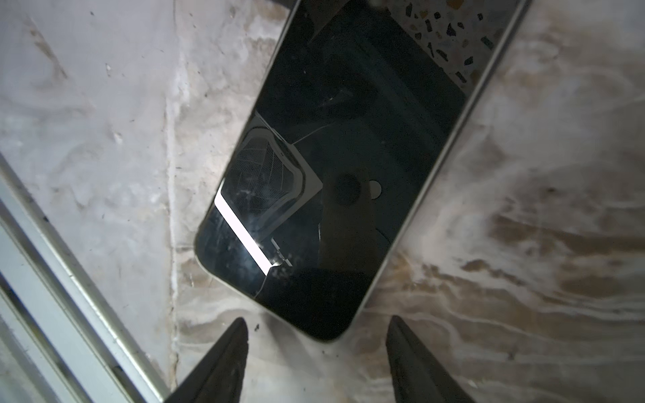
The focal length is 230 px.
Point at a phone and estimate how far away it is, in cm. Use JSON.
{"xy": [359, 105], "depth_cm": 8.9}
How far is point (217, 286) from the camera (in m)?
0.111
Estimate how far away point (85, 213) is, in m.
0.119
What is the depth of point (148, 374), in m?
0.121
